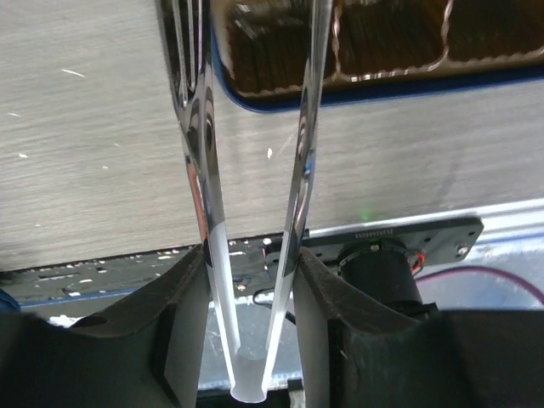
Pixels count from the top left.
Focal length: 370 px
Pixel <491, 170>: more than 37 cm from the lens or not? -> no
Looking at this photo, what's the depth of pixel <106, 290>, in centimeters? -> 37.5 cm
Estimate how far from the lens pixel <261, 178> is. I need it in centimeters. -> 26.8 cm
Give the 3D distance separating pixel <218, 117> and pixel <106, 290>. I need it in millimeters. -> 251 mm
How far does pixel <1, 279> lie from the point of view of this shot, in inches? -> 13.3 in
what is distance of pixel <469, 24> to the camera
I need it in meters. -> 0.152 m
